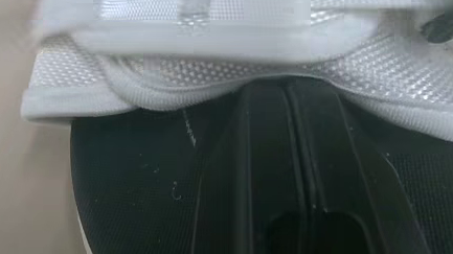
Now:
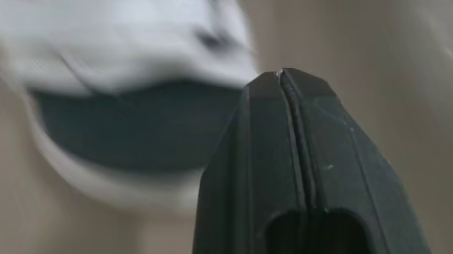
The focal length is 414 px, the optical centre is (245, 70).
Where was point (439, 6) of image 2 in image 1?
out of view
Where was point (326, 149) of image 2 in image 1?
on the gripper
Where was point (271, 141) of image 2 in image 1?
on the gripper
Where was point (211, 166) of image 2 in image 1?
on the gripper
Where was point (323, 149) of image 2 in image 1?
on the gripper
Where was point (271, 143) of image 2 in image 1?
on the gripper
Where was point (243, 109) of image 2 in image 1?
on the gripper
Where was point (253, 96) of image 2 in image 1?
on the gripper
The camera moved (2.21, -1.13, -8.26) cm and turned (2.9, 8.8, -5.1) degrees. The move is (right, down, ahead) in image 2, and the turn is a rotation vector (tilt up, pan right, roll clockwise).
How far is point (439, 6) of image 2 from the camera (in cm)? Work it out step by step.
Match in image 1: out of view, so can't triangulate
Depth by eye ≈ 26.3 cm
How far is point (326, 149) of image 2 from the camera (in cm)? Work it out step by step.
Match in image 1: it moves with the camera, so can't triangulate
Depth by eye ≈ 6.4 cm
